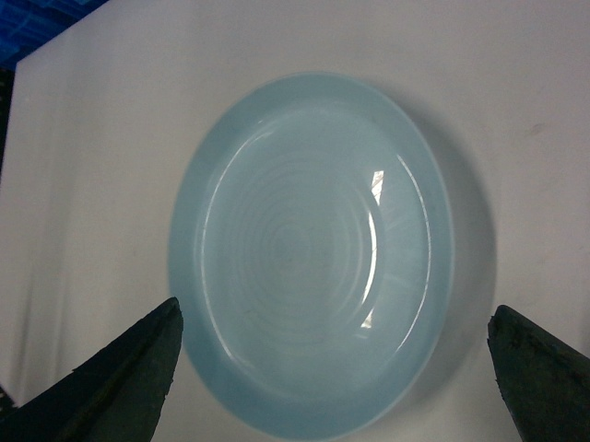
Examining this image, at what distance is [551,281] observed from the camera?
0.443 ft

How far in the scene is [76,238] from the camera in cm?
38.7

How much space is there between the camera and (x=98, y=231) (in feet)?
1.180

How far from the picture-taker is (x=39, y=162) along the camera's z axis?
0.484 metres

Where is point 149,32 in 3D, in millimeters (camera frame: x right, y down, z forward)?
(-139, -181, 338)

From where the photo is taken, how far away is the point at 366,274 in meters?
0.178

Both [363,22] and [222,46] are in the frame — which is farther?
[222,46]

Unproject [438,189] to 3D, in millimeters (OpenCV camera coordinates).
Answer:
(59, -17, 160)

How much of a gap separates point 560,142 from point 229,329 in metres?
0.194

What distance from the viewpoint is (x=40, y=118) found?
1.635 feet

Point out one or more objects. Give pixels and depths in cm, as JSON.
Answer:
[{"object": "oval dish", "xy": [309, 253], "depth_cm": 20.0}]

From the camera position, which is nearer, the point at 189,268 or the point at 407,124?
the point at 407,124

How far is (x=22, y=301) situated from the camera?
0.459 m

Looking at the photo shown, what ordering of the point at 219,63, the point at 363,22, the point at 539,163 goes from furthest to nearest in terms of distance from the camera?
the point at 219,63 → the point at 363,22 → the point at 539,163

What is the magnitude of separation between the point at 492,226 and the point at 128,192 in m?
0.297

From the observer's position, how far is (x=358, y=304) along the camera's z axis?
0.588 feet

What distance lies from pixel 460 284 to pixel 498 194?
0.040m

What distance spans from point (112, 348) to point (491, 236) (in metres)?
0.137
